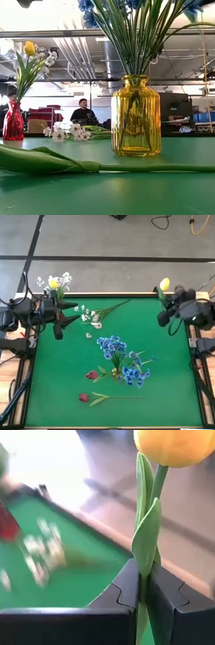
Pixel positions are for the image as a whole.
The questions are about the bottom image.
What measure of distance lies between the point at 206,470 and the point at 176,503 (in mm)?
929

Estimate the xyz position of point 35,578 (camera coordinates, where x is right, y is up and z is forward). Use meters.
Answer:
(-0.176, -0.101, 0.498)

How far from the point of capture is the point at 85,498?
7.045 feet

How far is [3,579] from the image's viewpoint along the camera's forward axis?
50.0cm

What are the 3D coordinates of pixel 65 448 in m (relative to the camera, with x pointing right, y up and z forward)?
(-0.633, 1.370, 3.038)

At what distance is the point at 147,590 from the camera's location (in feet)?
0.295

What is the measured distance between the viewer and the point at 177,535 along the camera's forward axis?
1.726m

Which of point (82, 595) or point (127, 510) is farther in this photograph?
point (127, 510)

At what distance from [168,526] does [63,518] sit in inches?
54.15

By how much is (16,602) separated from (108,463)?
2556mm

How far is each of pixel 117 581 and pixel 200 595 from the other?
1.19 inches

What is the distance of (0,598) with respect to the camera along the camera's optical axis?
466mm

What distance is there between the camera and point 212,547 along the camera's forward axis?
1622 millimetres

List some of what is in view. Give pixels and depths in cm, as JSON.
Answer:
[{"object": "yellow tulip", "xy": [178, 444], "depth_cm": 8.2}]

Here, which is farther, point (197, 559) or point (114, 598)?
point (197, 559)

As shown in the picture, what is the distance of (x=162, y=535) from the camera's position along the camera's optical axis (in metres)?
1.738

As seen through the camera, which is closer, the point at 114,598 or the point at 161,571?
the point at 114,598

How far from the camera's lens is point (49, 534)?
23.59 inches
